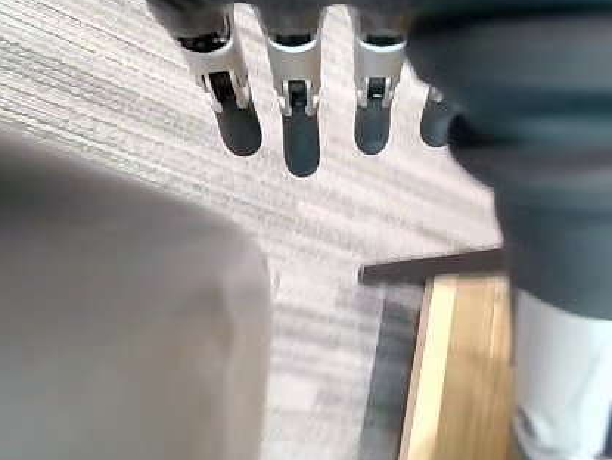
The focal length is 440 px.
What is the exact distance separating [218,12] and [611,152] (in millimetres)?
66

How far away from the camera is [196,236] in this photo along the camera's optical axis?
42.4 cm

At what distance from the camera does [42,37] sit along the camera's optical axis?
39.4cm

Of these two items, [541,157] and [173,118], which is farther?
[173,118]

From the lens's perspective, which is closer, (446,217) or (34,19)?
(34,19)

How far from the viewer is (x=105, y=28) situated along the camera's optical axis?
41.9cm

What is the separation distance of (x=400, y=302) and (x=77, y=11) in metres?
0.438

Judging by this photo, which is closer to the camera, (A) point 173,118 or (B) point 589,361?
(B) point 589,361

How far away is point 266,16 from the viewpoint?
0.075 metres

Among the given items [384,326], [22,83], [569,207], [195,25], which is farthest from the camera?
[384,326]

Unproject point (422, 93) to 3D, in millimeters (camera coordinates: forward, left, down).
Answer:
(596, -156, -182)

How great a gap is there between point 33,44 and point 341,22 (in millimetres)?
331

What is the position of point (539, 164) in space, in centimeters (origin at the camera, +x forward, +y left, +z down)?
(4.6, -2.4, -0.7)

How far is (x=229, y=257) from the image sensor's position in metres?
0.432

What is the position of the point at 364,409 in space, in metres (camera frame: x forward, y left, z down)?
(0.476, -0.064, 0.195)

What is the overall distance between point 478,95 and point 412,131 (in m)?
0.554

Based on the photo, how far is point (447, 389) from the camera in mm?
399

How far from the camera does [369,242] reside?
517mm

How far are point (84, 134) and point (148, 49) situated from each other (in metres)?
0.106

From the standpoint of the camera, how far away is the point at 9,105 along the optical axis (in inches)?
14.74

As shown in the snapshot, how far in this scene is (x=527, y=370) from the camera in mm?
59

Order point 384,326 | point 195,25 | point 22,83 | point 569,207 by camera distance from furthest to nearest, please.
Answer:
point 384,326 → point 22,83 → point 195,25 → point 569,207
